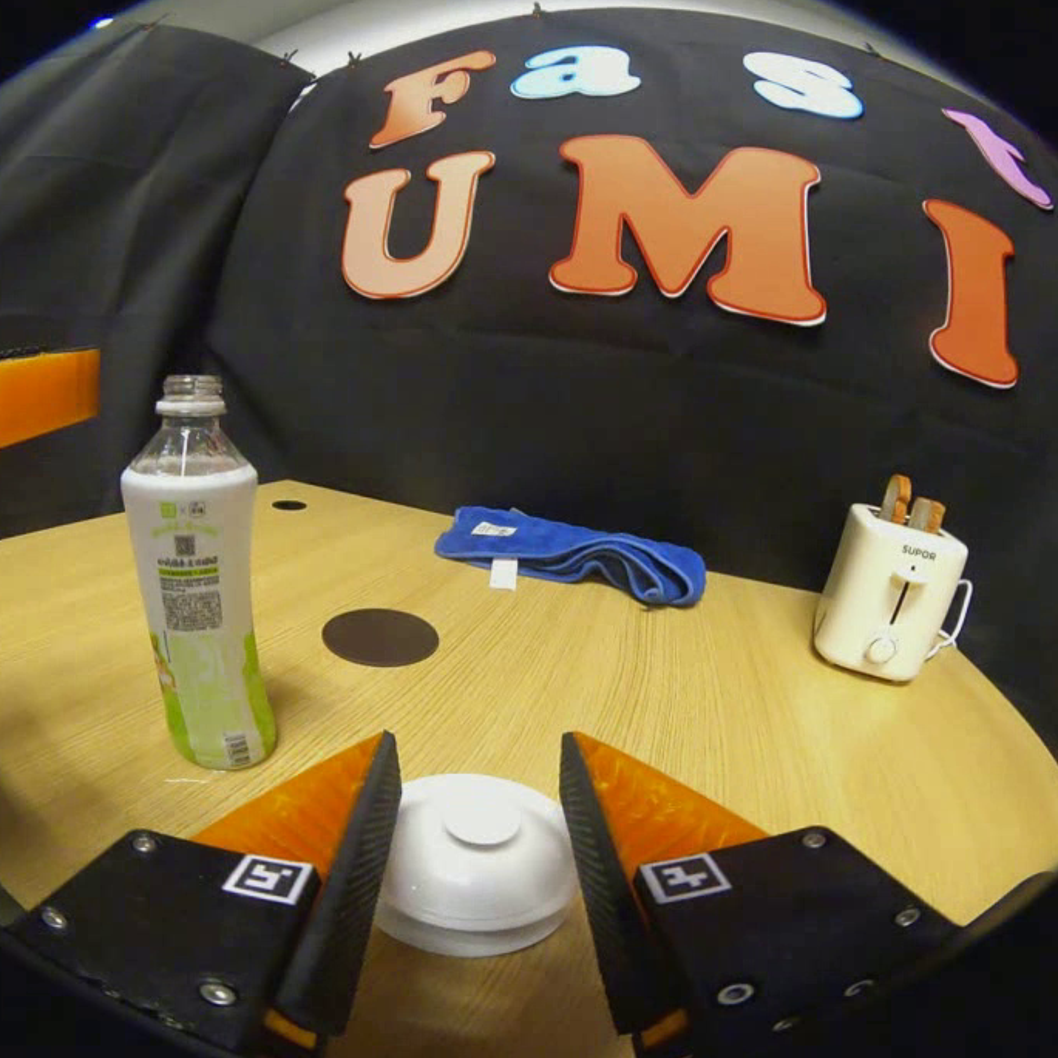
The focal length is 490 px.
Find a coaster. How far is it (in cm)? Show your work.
Pixel: (380, 637)
Edges: (323, 637), (439, 637)
Apparent span = 439 − 323 = 116 px
Actual span ≈ 9.6 cm
Distance from the camera = focal length × actual span / apparent span = 490 × 9.6 / 116 = 40.6 cm
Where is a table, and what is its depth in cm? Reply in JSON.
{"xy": [718, 700], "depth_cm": 32.4}
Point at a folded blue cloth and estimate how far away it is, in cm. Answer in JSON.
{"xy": [572, 553], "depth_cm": 58.7}
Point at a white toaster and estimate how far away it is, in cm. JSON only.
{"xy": [888, 592], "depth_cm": 32.0}
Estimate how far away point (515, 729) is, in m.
0.286
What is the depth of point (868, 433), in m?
0.456
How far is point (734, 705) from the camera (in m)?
0.317
